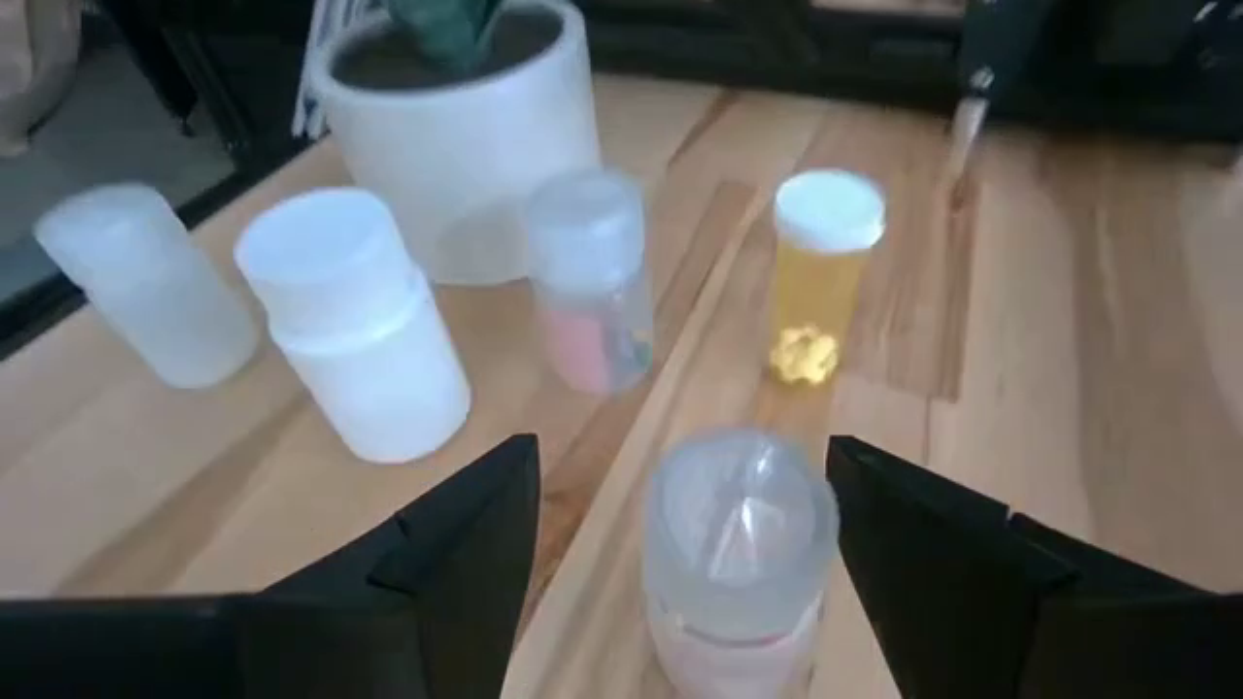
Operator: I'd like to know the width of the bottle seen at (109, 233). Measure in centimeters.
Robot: I'd say 3.4cm.
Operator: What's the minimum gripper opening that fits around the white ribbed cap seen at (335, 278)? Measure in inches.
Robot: It measures about 1.3in.
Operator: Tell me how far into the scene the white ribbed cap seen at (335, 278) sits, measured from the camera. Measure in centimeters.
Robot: That's 13.9cm.
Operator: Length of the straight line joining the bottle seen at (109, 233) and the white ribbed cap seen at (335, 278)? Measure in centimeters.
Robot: Estimated: 8.8cm.
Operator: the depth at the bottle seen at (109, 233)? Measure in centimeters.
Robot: 17.3cm or so.
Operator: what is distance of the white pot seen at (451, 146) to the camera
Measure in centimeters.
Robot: About 19.4cm.
